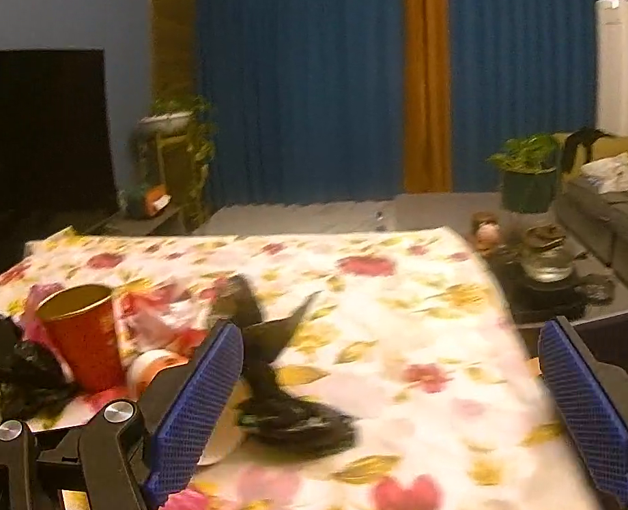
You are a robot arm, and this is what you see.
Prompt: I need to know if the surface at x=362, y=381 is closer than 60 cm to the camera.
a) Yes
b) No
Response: a

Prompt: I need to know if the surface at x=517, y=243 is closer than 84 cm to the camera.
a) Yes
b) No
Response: b

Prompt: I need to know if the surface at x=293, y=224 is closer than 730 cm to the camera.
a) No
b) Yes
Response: b

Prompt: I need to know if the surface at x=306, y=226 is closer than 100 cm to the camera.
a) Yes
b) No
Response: b

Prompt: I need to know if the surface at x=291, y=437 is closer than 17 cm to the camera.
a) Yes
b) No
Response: b

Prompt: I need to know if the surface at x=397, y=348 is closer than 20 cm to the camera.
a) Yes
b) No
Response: b

